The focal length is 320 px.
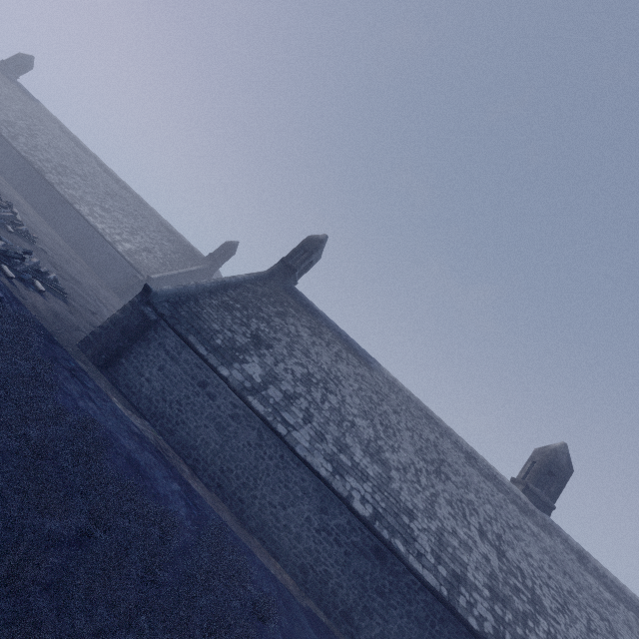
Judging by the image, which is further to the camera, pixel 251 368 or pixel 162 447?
pixel 251 368

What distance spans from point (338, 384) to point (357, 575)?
7127mm

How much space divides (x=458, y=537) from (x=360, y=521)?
4617mm

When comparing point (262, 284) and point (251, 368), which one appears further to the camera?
point (262, 284)

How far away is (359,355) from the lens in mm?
18531

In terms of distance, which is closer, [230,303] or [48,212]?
[230,303]

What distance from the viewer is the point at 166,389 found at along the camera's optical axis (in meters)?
11.7

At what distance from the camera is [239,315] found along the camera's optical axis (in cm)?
1493

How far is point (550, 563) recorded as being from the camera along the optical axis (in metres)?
14.7

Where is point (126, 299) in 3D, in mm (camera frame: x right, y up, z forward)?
(-17498, 1854, 28938)

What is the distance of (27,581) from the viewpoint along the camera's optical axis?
12.4 ft

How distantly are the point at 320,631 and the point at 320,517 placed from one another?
2.76 metres

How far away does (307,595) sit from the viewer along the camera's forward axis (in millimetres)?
10125

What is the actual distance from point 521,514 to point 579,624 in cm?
416

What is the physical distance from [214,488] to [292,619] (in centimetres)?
436

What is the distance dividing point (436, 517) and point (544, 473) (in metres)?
9.57

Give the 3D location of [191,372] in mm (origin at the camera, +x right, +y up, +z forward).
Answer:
(-4794, -1996, 11938)

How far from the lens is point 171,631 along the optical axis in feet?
15.6

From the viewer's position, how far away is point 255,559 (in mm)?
9305

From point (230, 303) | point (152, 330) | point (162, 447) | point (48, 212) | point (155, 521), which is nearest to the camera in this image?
point (155, 521)

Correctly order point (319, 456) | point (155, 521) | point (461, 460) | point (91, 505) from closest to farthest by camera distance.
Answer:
point (91, 505)
point (155, 521)
point (319, 456)
point (461, 460)

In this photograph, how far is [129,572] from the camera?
4.78m

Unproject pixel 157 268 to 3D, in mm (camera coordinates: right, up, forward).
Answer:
(-16060, 5090, 31625)
